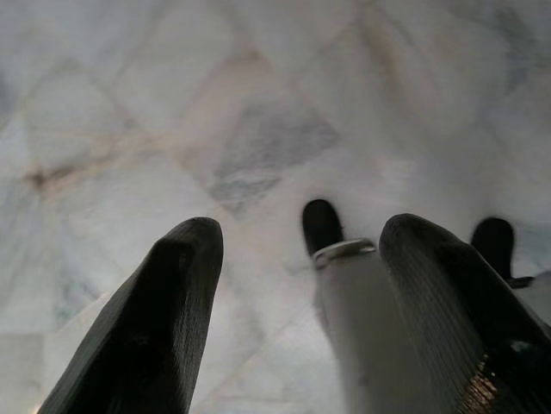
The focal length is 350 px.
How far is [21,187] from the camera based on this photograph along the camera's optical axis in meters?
0.684

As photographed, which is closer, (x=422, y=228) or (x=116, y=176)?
(x=422, y=228)

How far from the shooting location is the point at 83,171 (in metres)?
0.670

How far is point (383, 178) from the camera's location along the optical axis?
62.3 centimetres

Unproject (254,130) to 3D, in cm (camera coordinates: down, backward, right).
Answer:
(-14.3, -63.7, -4.4)

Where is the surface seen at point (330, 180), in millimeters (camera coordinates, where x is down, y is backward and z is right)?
(-51, -630, 92)

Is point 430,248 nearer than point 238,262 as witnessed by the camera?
Yes

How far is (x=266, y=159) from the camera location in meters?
0.638

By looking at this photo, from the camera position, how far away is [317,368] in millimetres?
651

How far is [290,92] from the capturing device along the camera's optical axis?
62.8cm

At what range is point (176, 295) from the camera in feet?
0.210

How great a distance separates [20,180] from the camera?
68.4cm

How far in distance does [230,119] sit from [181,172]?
134 mm

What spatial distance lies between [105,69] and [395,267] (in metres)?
0.743

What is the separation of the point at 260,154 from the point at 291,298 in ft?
0.886

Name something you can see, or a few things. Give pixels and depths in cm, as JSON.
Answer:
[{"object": "pale marble floor", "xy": [257, 103], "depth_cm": 63.4}]

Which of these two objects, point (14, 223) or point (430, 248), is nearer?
point (430, 248)

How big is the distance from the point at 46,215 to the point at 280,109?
496mm
